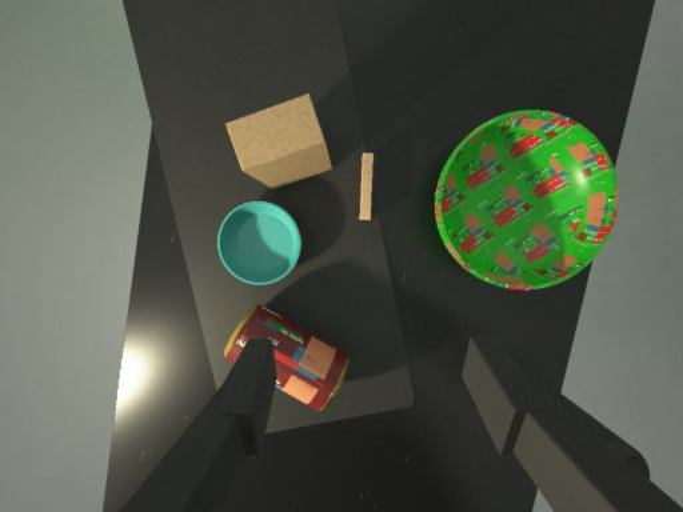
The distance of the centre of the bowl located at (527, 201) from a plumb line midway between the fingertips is 184 mm.
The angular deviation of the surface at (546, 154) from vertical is 50°.
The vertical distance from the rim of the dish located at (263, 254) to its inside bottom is 24 mm.
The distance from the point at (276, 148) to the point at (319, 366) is 212 mm.
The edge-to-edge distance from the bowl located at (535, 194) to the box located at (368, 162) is 67 mm.
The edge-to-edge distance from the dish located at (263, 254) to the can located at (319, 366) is 22 mm.
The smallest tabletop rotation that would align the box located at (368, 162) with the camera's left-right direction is 88°.
